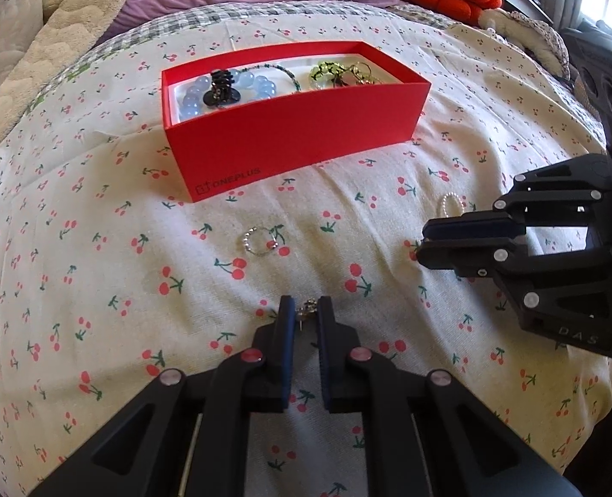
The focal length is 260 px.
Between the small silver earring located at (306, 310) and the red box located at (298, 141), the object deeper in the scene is the red box.
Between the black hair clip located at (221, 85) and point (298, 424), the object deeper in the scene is the black hair clip located at (221, 85).
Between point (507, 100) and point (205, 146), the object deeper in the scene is point (507, 100).
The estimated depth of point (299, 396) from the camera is 0.10 meters.
